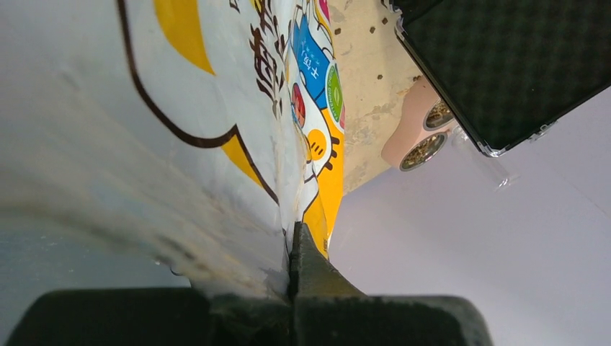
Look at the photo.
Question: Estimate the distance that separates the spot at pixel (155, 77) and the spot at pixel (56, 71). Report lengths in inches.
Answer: 0.8 in

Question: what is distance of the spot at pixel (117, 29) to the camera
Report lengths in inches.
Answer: 2.8 in

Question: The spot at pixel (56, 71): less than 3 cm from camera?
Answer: No

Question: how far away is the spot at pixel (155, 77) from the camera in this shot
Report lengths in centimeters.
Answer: 7.9 cm

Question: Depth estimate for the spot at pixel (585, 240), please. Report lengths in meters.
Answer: 0.702 m

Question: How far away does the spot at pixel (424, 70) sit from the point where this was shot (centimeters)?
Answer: 38.4 cm

